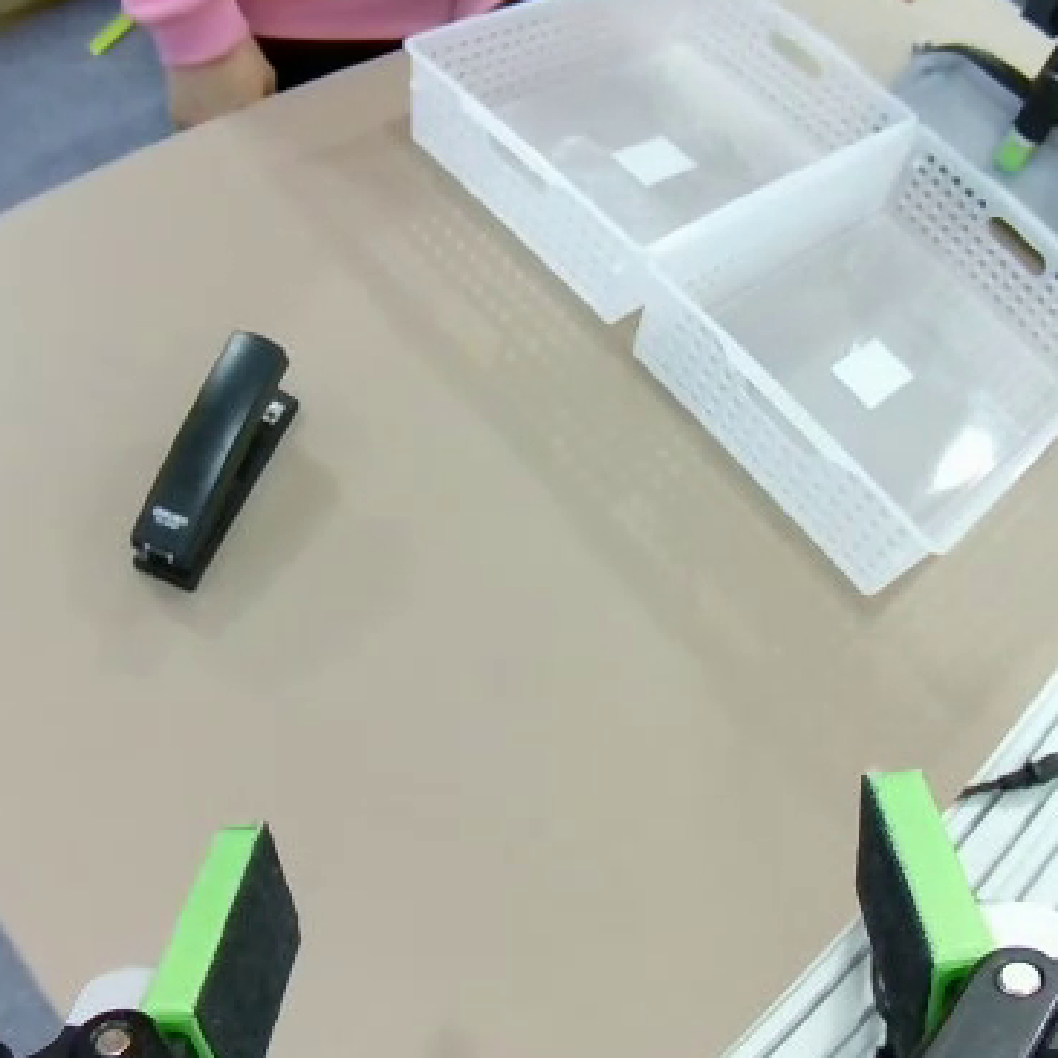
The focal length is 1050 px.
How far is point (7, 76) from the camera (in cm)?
195.7
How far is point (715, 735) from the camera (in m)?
0.483
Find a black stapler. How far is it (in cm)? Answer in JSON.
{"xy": [238, 417], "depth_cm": 46.8}
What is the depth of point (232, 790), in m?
0.438
